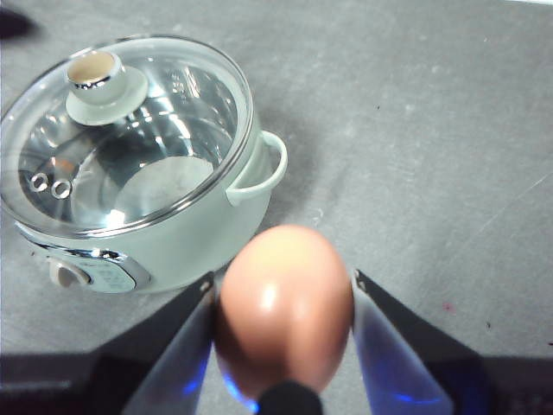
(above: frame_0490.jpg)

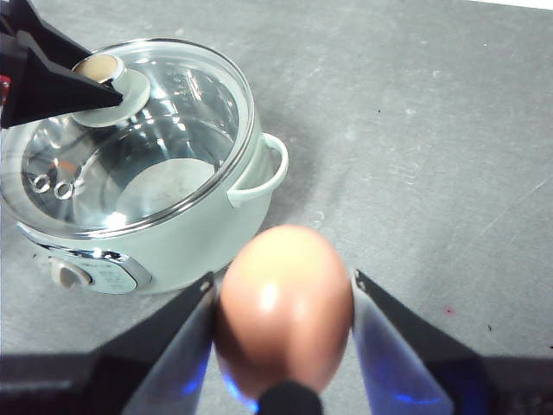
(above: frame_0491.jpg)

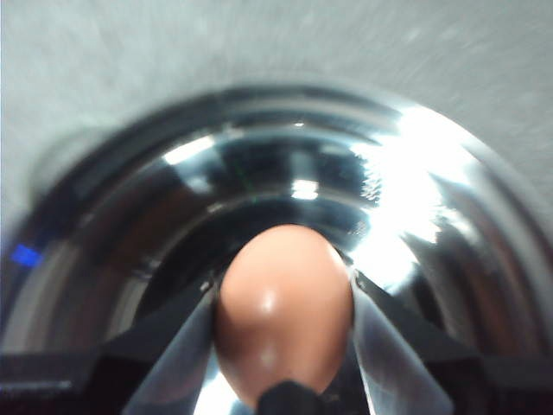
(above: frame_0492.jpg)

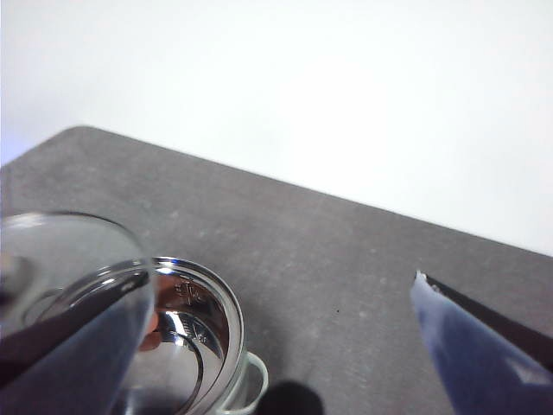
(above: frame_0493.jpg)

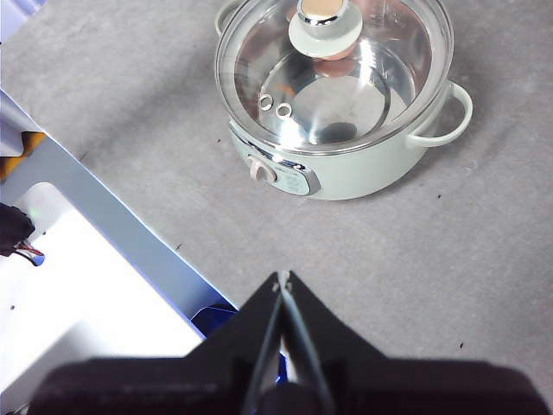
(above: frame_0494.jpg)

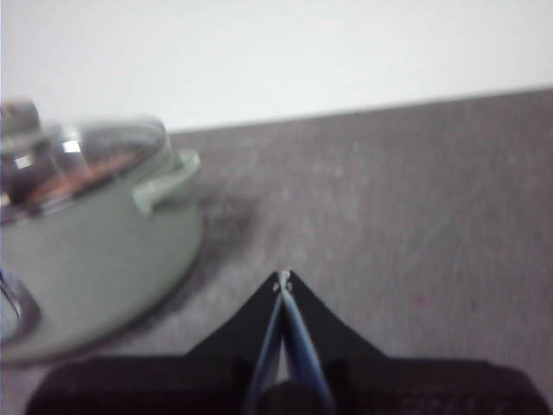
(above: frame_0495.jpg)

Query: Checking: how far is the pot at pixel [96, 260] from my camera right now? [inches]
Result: The depth is 11.2 inches.
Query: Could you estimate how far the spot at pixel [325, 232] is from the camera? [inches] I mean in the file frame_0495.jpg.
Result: About 16.3 inches from the camera.
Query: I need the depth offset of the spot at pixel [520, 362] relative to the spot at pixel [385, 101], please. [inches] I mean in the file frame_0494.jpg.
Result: Approximately -3.3 inches.
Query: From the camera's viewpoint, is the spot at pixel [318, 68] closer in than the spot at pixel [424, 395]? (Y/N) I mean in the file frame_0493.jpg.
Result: N
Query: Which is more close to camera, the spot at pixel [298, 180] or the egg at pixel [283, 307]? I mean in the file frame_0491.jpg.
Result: The nearer one is the egg at pixel [283, 307].
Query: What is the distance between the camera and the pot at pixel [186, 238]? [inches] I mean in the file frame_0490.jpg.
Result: Its depth is about 12.8 inches.
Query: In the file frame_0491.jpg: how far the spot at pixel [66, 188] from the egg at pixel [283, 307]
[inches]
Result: Roughly 15.0 inches.
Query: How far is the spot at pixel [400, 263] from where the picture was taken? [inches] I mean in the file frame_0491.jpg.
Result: Maybe 15.9 inches.
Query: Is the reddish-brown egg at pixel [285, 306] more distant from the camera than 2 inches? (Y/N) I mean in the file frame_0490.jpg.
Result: Y
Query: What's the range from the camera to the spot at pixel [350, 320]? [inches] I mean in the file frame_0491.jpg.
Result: Somewhere near 4.6 inches.
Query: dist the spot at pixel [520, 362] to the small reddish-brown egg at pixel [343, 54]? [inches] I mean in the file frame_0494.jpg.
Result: Roughly 13.7 inches in a straight line.
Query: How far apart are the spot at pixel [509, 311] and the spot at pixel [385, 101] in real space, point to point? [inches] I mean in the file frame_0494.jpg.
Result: About 10.6 inches.
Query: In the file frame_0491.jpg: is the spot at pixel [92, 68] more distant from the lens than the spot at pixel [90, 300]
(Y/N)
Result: N
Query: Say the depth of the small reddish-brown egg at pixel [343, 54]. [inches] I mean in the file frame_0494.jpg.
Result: Estimated at 14.4 inches.
